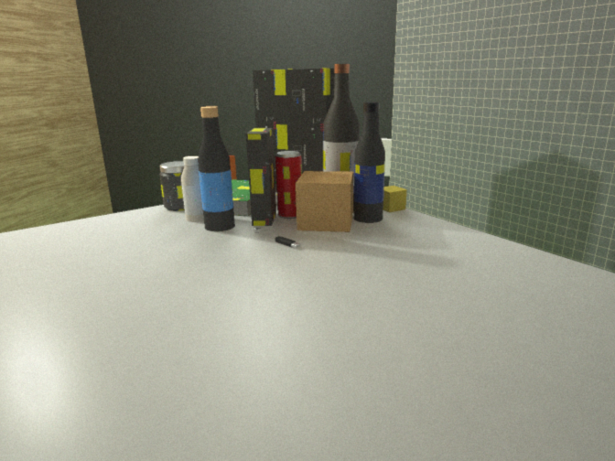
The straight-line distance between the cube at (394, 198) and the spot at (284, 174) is 24.4 cm.
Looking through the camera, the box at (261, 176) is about 84.8 cm away.
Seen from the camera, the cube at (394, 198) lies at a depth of 94.6 cm.
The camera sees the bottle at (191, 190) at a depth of 89.3 cm.
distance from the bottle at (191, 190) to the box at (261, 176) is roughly 15.4 cm
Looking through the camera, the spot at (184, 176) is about 88.9 cm away.
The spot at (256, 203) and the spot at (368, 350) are 45.7 cm apart.
